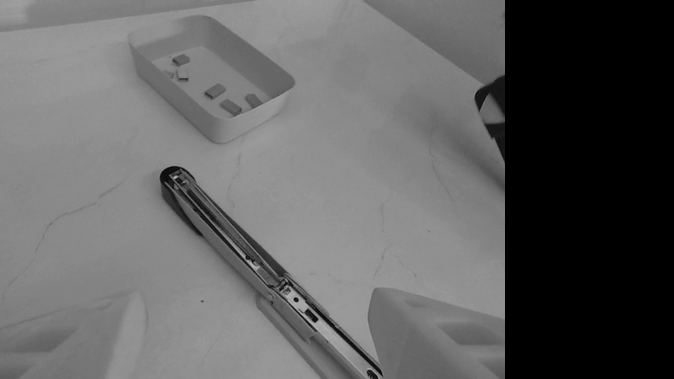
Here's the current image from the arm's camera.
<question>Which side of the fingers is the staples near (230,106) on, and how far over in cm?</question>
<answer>3.1 to the left</answer>
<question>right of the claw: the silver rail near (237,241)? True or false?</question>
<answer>False.</answer>
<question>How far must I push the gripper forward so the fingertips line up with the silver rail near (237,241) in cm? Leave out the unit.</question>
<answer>14.1</answer>
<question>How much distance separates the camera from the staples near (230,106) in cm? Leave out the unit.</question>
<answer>37.8</answer>
